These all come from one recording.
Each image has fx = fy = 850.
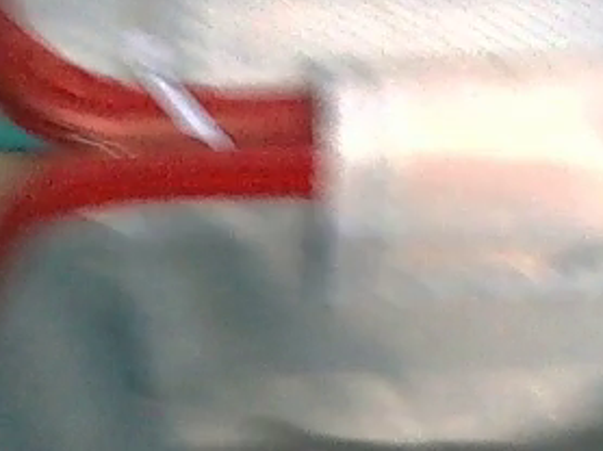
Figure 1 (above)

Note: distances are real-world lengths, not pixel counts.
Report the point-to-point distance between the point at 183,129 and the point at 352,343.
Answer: 9.3 cm.
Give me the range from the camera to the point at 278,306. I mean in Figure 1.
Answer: 26.1 cm.
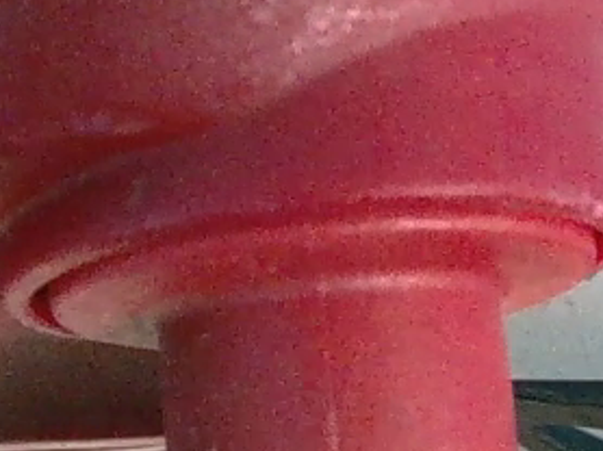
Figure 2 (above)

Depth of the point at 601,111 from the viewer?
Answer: 6.3 cm.
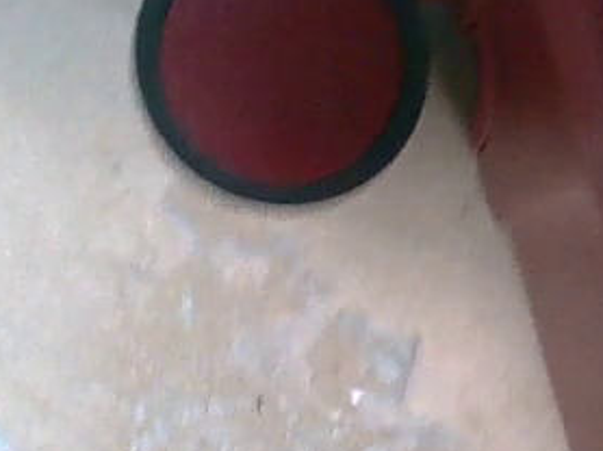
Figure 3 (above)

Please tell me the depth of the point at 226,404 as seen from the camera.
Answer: 20.2 cm.
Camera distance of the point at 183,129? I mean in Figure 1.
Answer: 22.9 cm.
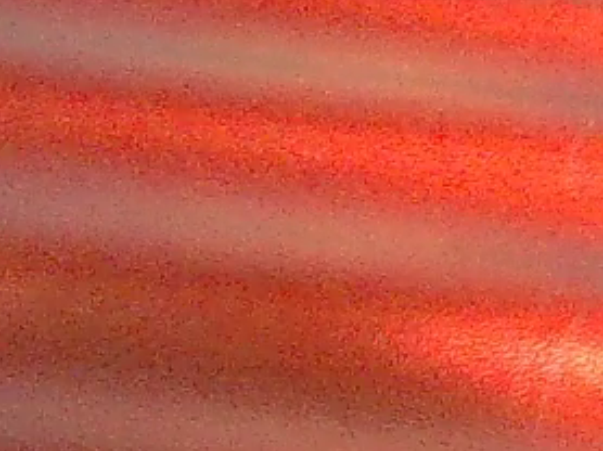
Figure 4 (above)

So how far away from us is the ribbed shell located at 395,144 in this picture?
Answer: 13.4 cm.
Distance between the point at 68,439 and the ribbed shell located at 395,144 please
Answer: 6.5 cm.
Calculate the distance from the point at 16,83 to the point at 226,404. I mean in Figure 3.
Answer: 9.2 cm.
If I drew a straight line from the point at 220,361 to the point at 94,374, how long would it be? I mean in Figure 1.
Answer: 5.4 cm.
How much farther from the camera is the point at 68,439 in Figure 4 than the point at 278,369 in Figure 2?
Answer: 5.0 cm.
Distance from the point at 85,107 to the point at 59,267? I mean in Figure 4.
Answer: 2.8 cm.
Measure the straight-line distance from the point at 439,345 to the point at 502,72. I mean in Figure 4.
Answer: 5.1 cm.
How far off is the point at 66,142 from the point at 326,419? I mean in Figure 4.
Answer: 5.9 cm.
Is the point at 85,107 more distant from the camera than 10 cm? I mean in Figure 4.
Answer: Yes.
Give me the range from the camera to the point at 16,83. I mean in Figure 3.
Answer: 21.1 cm.
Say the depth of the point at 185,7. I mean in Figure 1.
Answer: 22.5 cm.
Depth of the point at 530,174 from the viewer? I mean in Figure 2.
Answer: 5.7 cm.
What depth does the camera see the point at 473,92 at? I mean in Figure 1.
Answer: 23.0 cm.
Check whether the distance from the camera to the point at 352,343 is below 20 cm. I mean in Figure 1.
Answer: No.
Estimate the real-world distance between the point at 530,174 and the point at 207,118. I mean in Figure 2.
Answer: 2.2 cm.
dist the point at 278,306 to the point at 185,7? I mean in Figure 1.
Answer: 9.1 cm.
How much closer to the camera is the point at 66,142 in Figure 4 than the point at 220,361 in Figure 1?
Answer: 14.6 cm.
